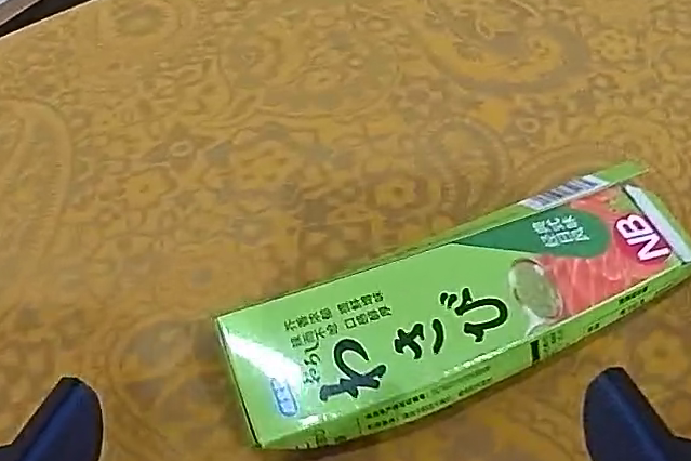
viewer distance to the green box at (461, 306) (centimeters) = 19.4
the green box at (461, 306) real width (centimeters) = 4.7
